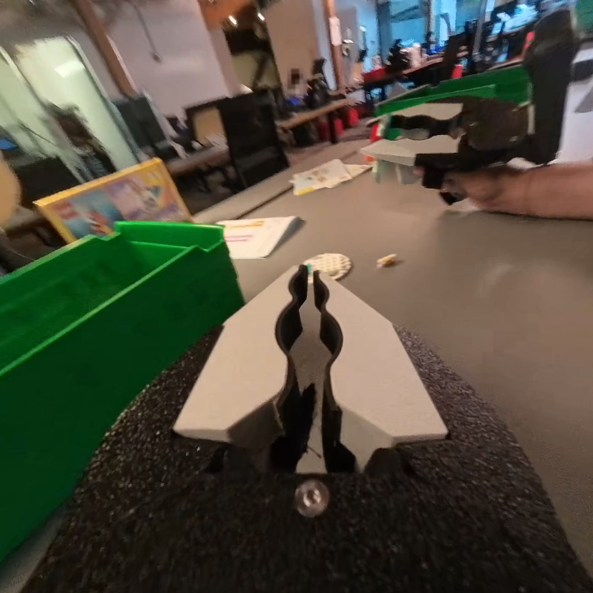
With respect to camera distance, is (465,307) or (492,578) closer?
(492,578)

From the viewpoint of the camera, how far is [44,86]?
466.7 cm

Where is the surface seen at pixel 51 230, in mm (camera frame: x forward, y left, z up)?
(2487, 2053, 553)

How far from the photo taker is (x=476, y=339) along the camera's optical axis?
0.209 metres

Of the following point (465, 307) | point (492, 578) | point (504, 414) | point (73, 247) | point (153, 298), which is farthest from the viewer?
point (73, 247)

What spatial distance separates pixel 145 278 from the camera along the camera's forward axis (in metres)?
0.205

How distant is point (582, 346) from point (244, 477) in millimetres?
238

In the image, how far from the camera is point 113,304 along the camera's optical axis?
0.190 m

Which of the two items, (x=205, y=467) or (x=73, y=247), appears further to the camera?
(x=73, y=247)

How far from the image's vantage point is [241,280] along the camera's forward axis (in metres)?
0.385

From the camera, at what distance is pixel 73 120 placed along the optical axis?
4.943 meters

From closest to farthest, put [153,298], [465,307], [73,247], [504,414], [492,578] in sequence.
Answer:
[492,578] → [504,414] → [153,298] → [465,307] → [73,247]

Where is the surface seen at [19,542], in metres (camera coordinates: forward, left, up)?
(0.178, 0.169, -0.150)

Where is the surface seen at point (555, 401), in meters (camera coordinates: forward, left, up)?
(0.160, -0.152, -0.062)

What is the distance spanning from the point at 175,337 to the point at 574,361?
0.285 m

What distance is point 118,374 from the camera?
204 mm

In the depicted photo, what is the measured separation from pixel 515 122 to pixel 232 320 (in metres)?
0.348

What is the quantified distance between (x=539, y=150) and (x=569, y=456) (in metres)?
0.279

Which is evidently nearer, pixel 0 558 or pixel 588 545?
pixel 588 545

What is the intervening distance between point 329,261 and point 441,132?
0.640 ft

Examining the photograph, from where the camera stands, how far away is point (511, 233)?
11.91 inches

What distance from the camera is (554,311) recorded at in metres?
0.209

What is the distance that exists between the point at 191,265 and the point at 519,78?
2.367ft
